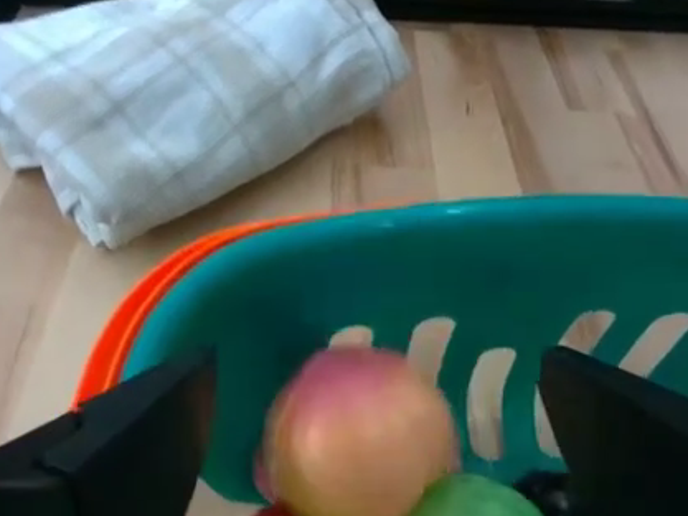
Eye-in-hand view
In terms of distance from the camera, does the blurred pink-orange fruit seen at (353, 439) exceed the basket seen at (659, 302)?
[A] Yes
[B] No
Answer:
[B]
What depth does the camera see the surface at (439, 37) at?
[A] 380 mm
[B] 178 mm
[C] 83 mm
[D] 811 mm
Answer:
[A]
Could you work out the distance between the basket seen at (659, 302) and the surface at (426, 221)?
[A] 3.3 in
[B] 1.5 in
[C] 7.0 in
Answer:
[A]
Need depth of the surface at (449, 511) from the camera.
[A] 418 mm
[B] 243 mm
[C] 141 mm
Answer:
[C]
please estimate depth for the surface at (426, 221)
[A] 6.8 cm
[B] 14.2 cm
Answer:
[B]
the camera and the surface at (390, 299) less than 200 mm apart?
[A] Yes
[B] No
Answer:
[A]
